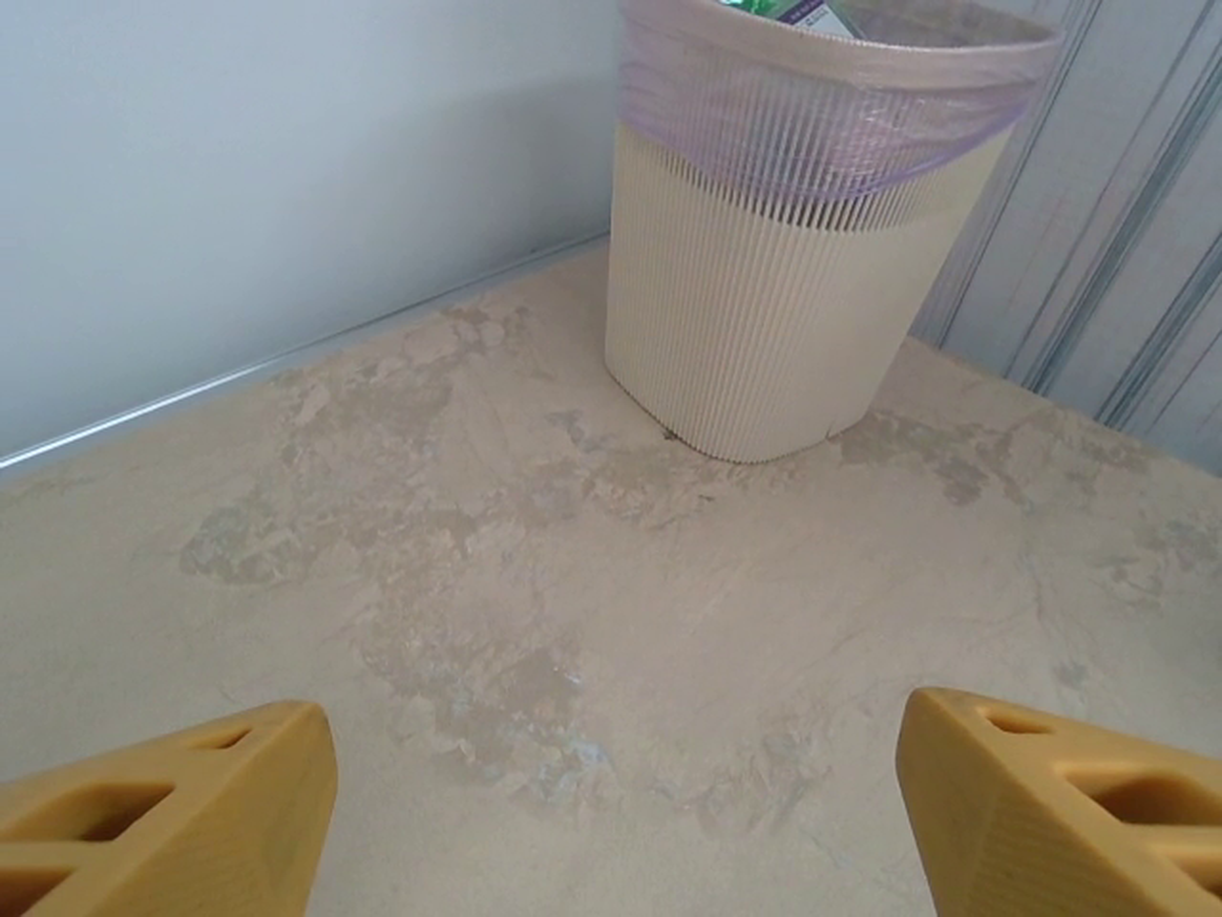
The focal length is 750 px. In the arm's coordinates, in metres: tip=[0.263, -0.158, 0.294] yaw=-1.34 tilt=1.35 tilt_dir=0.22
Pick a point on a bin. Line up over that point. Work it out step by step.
Bin: pixel (785, 285)
Where the gripper would land: below the image
Gap right in the image ≈ 0.119 m
Gap up in the image ≈ 0.380 m
Image right, in the arm's axes = (cos(yaw), sin(yaw)) = (cos(-1.34), sin(-1.34)) = (0.229, -0.973)
Image up, in the arm's axes = (-sin(yaw), cos(yaw)) = (0.973, 0.229)
Move = gap right · image right + gap up · image up = 0.119 · (0.229, -0.973) + 0.380 · (0.973, 0.229) = (0.397, -0.029) m
Goal = tip + move = (0.263, -0.158) + (0.397, -0.029) = (0.660, -0.187) m
Distance to move = √(0.397² + (-0.029)²) = 0.398 m
Lined up to begin with (within 0.02 m)? 0.398 ≥ 0.02, so no
